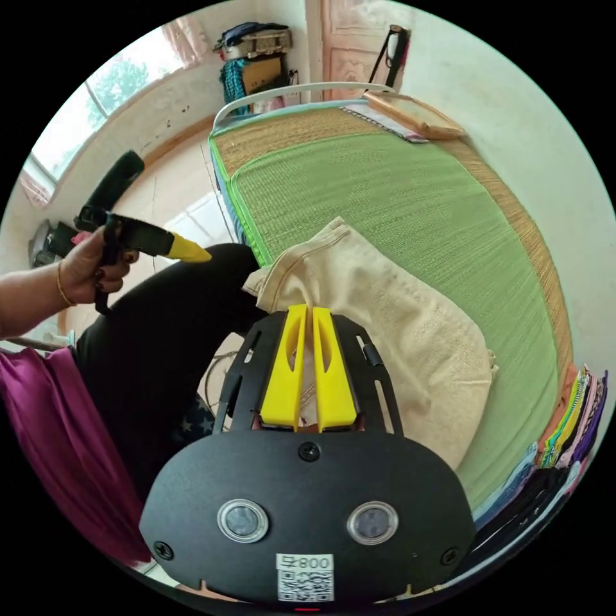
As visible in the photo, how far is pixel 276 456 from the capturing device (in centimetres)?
4.2

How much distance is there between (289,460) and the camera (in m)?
0.04

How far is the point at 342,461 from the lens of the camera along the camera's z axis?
4.1cm

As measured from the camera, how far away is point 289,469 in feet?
0.13

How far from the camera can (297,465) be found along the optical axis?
4.0 centimetres

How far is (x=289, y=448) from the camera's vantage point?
4.4 cm

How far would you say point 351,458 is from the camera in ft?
0.14

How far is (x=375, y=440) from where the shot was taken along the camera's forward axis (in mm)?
46

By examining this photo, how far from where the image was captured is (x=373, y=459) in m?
0.04
